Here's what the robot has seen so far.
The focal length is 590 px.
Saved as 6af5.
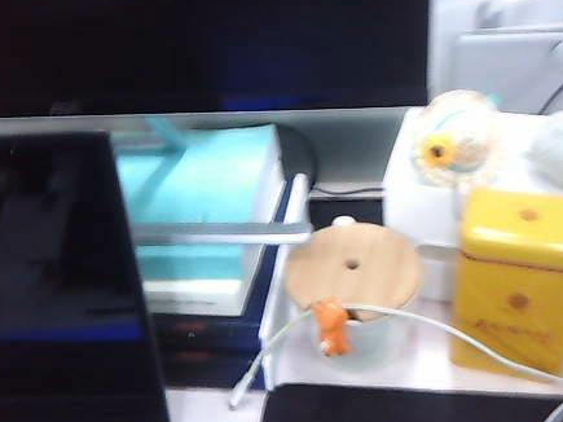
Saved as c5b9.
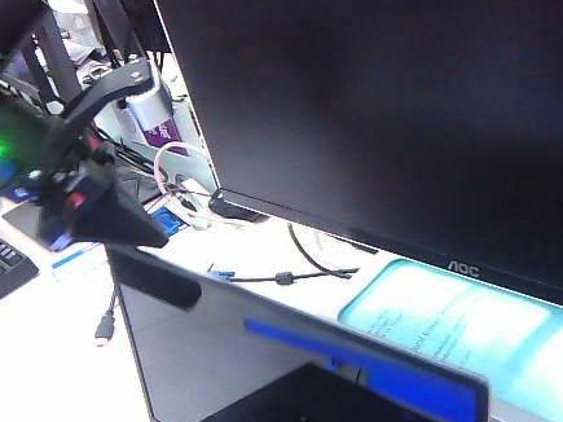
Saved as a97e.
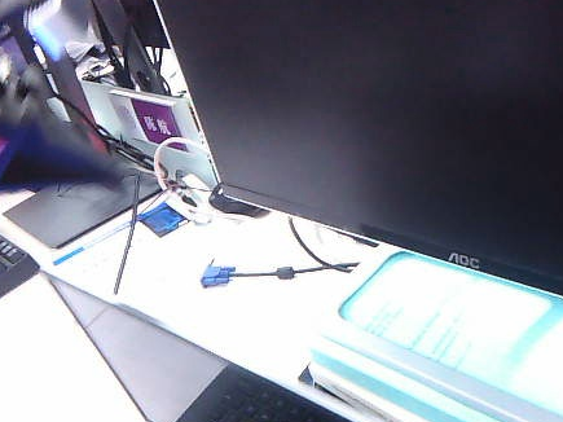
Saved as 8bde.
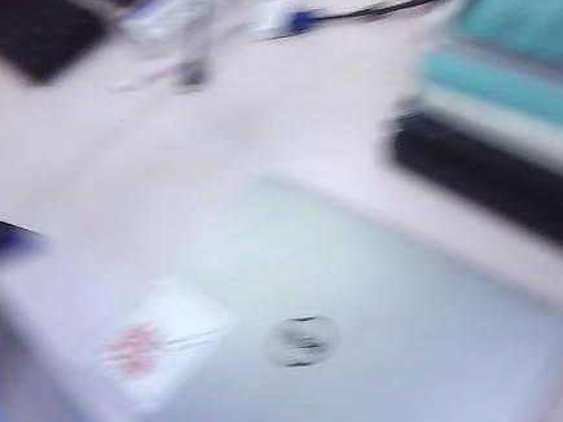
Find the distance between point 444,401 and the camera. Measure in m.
0.379
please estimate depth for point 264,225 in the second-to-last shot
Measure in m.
0.849
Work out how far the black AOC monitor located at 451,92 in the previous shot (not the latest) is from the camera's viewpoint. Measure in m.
0.333
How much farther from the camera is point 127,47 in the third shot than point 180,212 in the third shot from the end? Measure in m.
0.158
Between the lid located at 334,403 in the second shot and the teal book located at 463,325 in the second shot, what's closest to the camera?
lid
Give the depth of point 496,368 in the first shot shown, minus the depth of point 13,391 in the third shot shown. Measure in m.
-0.257
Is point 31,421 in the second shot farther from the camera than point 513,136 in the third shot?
yes
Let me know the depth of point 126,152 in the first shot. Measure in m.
0.565
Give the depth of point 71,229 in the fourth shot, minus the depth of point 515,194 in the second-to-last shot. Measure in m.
0.291
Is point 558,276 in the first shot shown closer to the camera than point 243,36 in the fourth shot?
yes
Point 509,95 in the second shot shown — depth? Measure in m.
0.306
